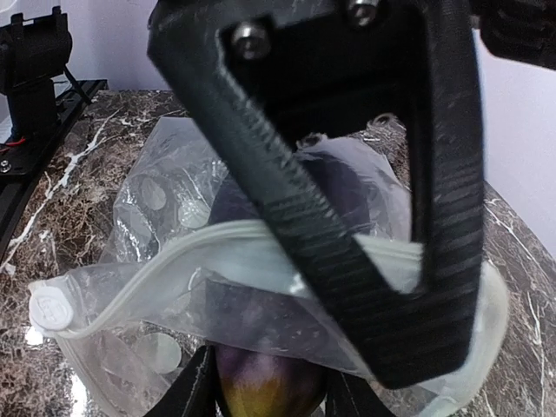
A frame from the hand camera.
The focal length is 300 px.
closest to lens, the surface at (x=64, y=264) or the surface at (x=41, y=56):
the surface at (x=64, y=264)
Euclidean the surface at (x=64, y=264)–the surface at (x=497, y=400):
35.6 centimeters
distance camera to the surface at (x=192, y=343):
16.5 centimeters
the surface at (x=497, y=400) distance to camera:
15.7 centimeters
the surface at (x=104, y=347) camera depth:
14.6 centimeters
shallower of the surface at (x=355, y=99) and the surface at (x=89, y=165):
the surface at (x=355, y=99)
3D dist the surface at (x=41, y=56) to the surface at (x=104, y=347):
28.0 centimeters
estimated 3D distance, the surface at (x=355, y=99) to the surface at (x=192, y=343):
16.2 centimeters
